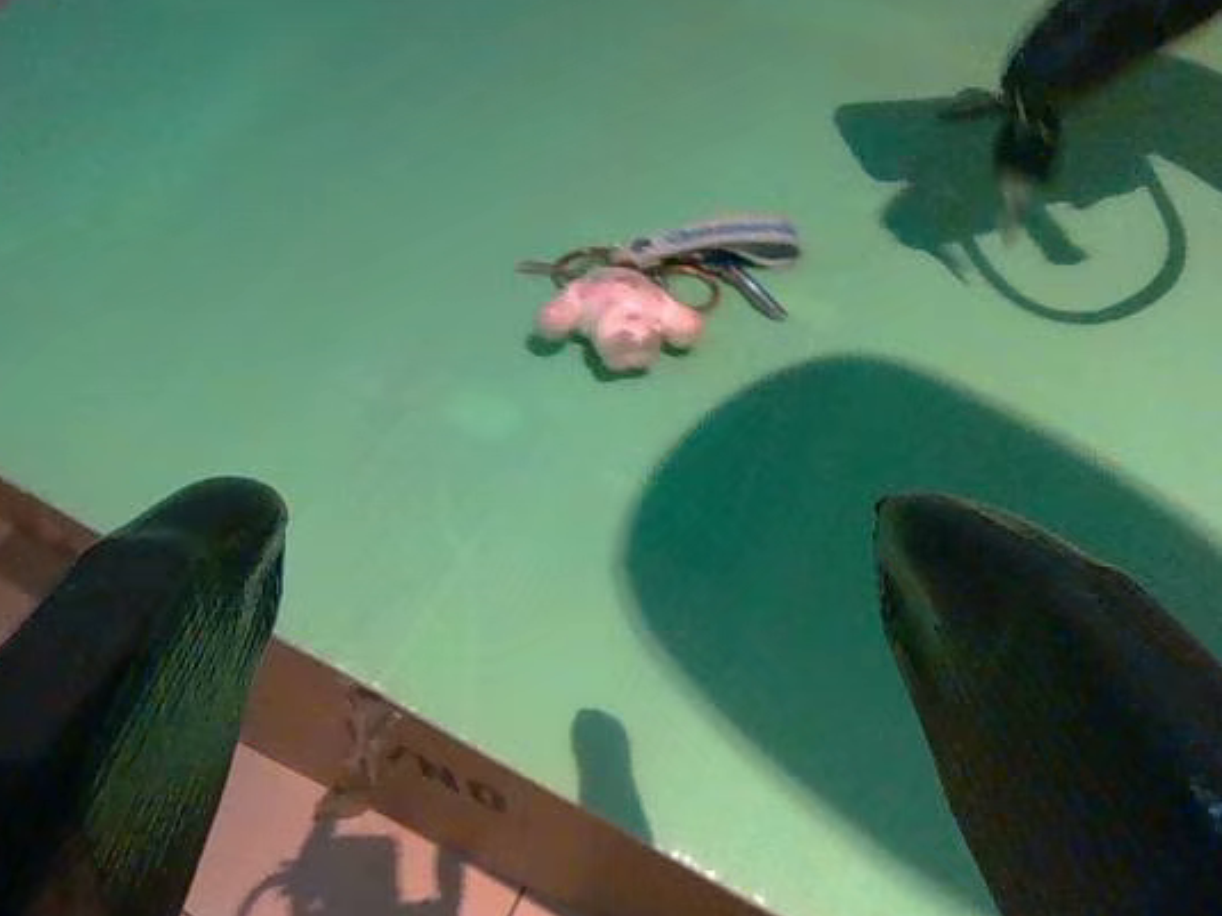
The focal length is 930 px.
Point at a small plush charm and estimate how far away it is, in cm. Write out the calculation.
Pixel: (620, 309)
Endpoints: (562, 290), (684, 349)
Apparent span = sqrt((684 - 562)^2 + (349 - 290)^2) = 136 px
True span: about 4.5 cm
Depth = focal length * true span / apparent span = 930 * 4.5 / 136 = 30.8 cm
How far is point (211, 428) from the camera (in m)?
0.299
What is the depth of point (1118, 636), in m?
0.068
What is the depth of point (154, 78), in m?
0.420
